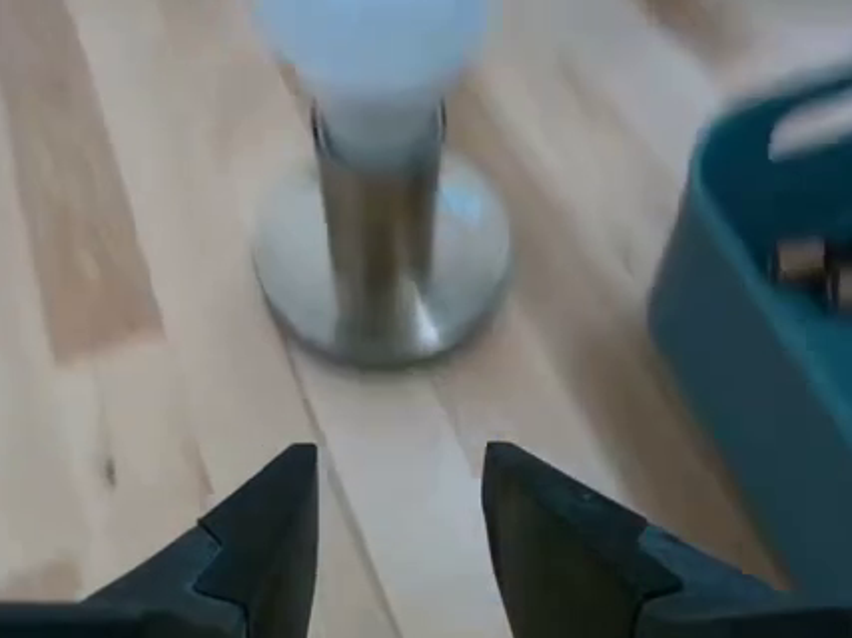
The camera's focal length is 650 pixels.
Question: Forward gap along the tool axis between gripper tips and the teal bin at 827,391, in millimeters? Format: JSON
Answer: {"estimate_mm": 39}

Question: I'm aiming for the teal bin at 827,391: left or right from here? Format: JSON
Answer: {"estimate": "right"}

